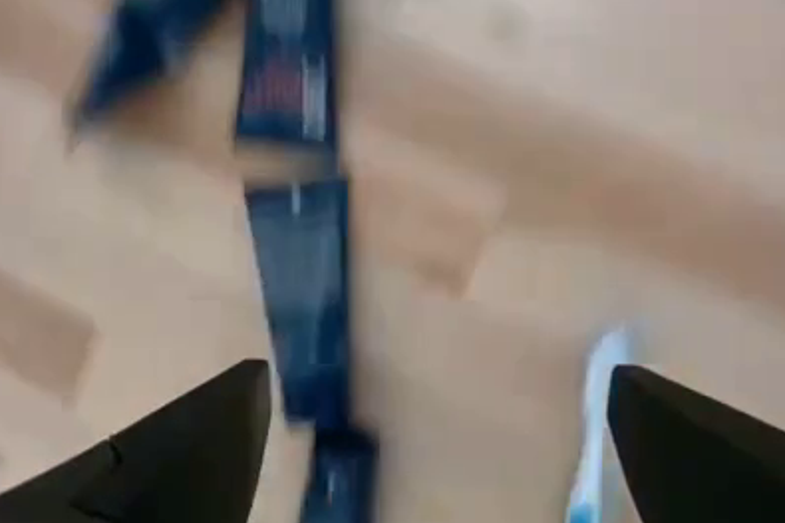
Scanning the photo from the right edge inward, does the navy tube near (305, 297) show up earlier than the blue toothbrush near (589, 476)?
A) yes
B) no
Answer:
B)
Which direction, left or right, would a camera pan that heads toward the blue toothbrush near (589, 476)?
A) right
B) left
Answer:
A)
